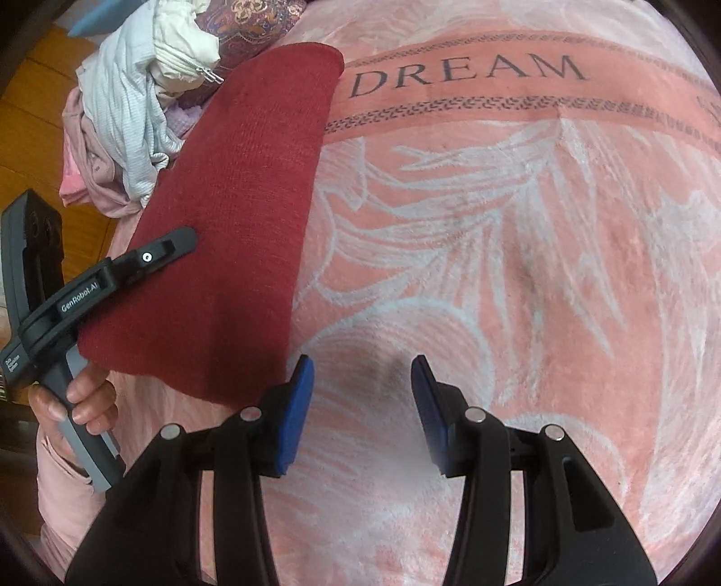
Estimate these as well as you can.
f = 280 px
Estimate the camera's range to point (454, 349). Measure in centimeters.
12.4
Depth estimate for point (382, 481), please. Measure in centimeters.
12.4
Where along the depth axis is point (557, 117), counting from the camera in centimeters?
11.2
Estimate the camera's range to point (519, 162). Measure in centimeters.
12.2
What distance is there between point (469, 116) and point (409, 204) in centimeters?
7.7
